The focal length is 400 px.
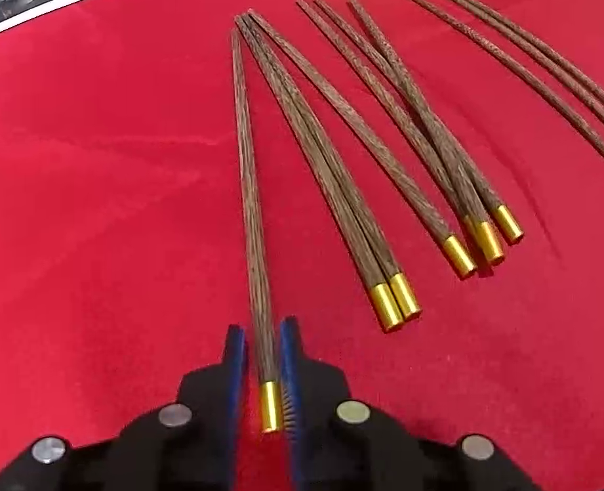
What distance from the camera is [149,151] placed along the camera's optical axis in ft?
0.612

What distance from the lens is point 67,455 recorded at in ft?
0.197

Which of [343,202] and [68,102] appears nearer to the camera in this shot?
[343,202]

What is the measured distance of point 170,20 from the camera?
0.277m

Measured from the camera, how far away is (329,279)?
145 millimetres

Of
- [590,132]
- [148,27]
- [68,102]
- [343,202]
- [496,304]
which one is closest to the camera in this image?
[496,304]

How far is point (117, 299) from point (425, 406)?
117 millimetres

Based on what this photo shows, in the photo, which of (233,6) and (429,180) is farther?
(233,6)

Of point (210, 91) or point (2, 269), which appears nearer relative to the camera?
point (2, 269)

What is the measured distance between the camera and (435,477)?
6.8 centimetres

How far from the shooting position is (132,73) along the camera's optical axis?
232 mm

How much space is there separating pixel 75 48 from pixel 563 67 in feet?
1.257

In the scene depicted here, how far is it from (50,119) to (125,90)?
0.176 ft

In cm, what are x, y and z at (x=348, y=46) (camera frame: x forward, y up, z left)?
(23.9, 12.8, -3.3)

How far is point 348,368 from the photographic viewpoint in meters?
0.127

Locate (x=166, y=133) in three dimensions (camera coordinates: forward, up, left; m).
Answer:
(0.194, 0.058, 0.069)

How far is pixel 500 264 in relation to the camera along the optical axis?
0.146 metres

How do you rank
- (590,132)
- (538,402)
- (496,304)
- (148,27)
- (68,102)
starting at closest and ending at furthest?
(538,402)
(496,304)
(590,132)
(68,102)
(148,27)

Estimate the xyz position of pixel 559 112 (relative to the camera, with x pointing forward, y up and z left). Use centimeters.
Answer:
(20.1, 7.9, -16.0)

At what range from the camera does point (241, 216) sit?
16.2 centimetres

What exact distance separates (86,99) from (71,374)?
7.05 inches

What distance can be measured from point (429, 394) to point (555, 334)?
0.187ft

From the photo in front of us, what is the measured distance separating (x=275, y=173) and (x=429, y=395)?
110 millimetres
